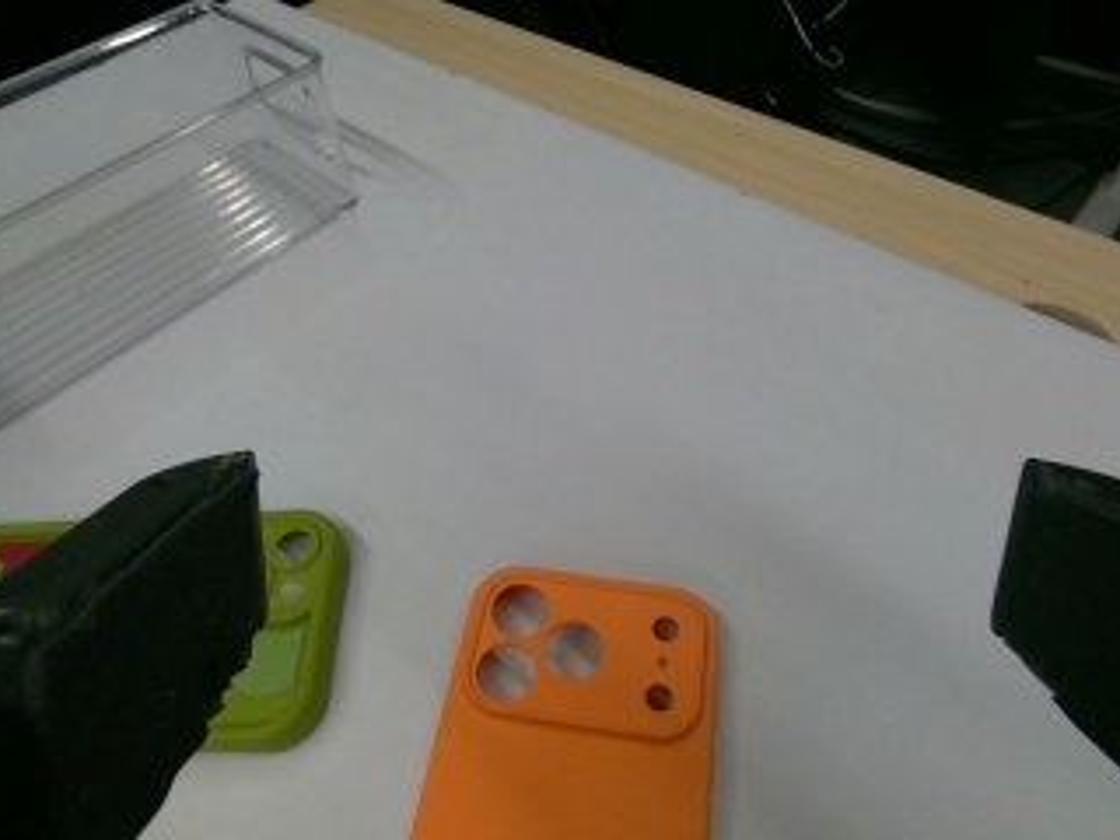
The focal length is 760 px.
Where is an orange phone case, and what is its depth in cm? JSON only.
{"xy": [572, 757], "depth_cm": 20.3}
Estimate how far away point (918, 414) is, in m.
0.278
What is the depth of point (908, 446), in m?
0.270
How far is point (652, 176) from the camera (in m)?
0.379
